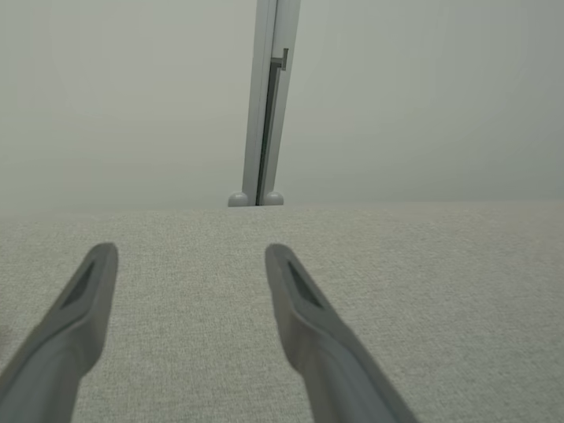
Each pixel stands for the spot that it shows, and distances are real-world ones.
- line length point column 346, row 218 to point column 502, row 302: 16.3 centimetres
- measured depth of point column 346, row 218: 44.1 centimetres
- point column 61, row 52 distance from viewpoint: 56.4 centimetres
- distant one of point column 540, row 161, point column 432, row 231: Point column 540, row 161
- point column 540, row 161 to point column 246, row 197 straight line: 61.4 centimetres
- range point column 432, row 231 to point column 250, row 181: 40.6 centimetres
- closer to viewer point column 502, row 302 vs point column 250, row 181: Point column 502, row 302
- depth to point column 246, row 197: 78.0 centimetres
